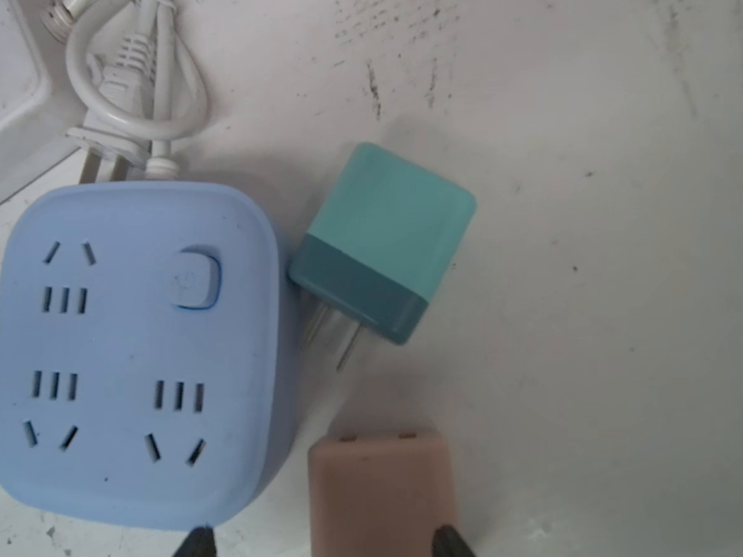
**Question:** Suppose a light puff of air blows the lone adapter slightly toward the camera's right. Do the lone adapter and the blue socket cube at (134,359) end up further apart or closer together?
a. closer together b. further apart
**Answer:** b

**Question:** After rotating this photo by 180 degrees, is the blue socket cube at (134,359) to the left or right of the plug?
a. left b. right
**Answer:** b

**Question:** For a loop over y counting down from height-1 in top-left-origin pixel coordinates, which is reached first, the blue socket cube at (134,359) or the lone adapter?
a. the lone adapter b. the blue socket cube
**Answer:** b

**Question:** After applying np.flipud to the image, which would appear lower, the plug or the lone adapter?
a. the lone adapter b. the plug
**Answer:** a

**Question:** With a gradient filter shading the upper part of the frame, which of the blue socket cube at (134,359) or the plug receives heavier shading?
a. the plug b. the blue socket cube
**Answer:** b

